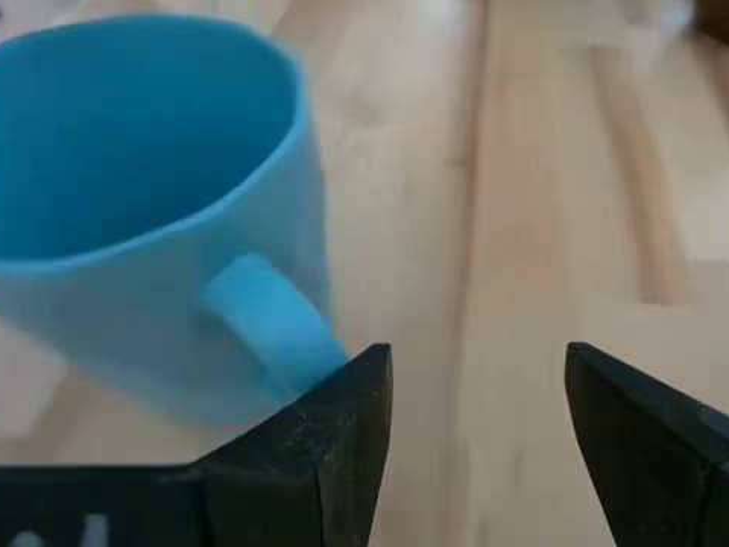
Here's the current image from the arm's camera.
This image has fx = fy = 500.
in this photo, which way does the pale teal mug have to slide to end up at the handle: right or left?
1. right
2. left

1

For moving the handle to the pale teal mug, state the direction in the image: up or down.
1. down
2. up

2

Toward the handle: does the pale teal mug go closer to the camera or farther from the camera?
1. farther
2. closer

2

